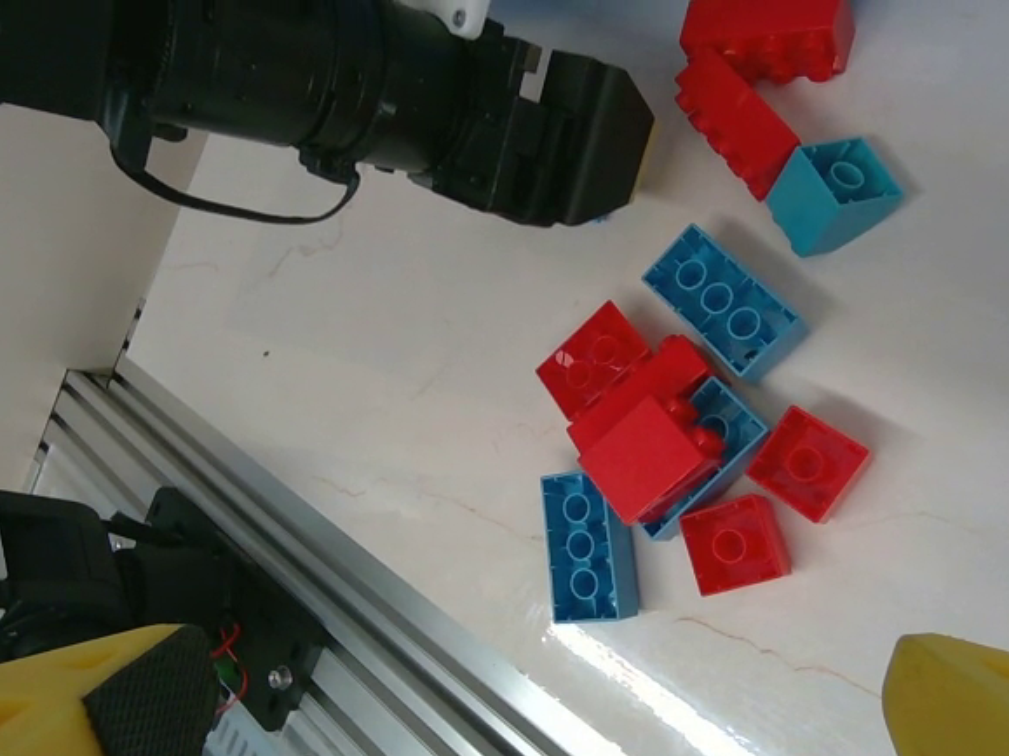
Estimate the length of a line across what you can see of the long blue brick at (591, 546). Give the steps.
Physical span ≈ 3.7 cm
Edges: (548, 550), (633, 543)
Span in the image = √((633 − 548)² + (550 − 543)²) = 85 px
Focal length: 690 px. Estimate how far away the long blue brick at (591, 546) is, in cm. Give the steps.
Depth = focal length × physical span ÷ span in the image = 690 × 3.7 ÷ 85 = 30.0 cm
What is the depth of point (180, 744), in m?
0.09
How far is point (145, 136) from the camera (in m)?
0.20
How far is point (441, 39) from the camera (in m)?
0.24
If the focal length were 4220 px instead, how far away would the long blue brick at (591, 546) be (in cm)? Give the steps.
Depth = focal length × physical span ÷ span in the image = 4220 × 3.7 ÷ 85 = 183.7 cm
